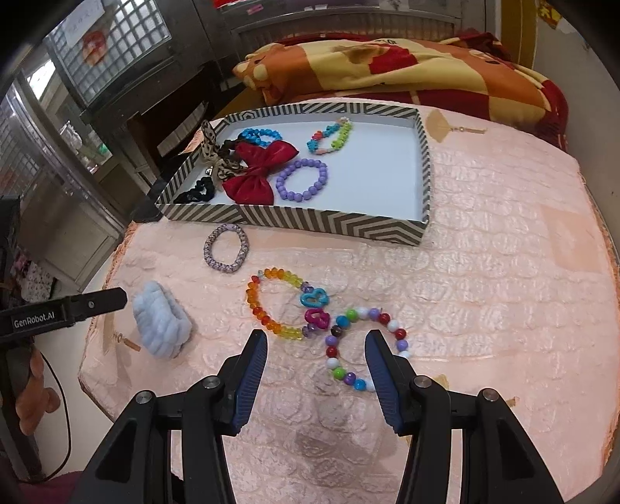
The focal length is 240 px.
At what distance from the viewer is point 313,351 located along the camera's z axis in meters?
0.181

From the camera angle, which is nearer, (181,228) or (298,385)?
(298,385)

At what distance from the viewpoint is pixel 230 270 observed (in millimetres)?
225

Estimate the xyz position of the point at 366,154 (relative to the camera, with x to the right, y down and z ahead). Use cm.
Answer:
(6.9, -15.2, 27.0)

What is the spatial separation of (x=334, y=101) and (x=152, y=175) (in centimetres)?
113.0

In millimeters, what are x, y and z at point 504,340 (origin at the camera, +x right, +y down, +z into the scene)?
(166, 57, 151)

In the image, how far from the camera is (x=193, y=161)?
0.995 feet

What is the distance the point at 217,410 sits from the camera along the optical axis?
0.065m

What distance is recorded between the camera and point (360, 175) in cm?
25.4

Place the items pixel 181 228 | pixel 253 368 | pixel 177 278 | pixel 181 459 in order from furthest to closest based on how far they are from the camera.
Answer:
pixel 181 228 > pixel 177 278 > pixel 181 459 > pixel 253 368

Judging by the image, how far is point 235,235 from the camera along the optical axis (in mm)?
249

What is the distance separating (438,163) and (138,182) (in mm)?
1409

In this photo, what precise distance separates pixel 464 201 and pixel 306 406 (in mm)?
257

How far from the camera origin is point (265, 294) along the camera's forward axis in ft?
0.690

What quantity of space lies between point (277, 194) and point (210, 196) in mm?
95

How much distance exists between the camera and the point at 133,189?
1558mm

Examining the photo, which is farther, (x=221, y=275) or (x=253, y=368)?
(x=221, y=275)

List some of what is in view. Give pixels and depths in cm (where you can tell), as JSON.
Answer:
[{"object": "fluffy pale-blue scrunchie", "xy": [161, 323], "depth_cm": 17.7}, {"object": "red fabric bow", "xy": [257, 170], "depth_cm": 26.1}, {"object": "rainbow crystal bead bracelet", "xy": [277, 304]}, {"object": "multicoloured round-bead bracelet", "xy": [332, 352]}, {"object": "woven lilac-and-silver bracelet", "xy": [227, 248]}, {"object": "purple bead bracelet", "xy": [302, 181]}]
